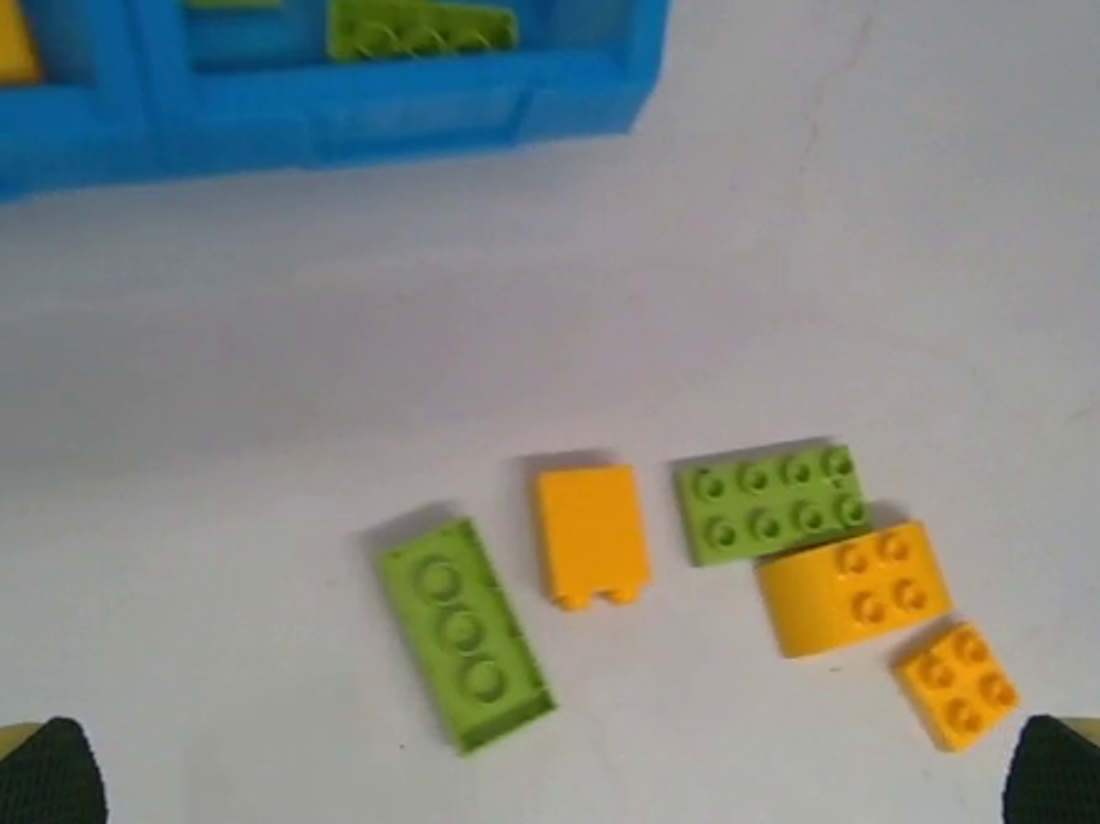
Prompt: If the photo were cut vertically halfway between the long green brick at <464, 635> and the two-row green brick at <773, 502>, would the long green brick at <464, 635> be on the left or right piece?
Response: left

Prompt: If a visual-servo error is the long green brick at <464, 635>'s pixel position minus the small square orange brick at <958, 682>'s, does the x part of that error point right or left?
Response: left

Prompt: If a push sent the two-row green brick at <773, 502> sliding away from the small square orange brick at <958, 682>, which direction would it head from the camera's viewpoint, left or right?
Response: left

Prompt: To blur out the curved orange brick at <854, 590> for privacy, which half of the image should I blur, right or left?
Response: right

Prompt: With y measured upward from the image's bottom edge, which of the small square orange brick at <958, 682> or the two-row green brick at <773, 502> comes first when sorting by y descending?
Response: the two-row green brick

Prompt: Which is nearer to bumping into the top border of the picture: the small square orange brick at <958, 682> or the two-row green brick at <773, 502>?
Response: the two-row green brick

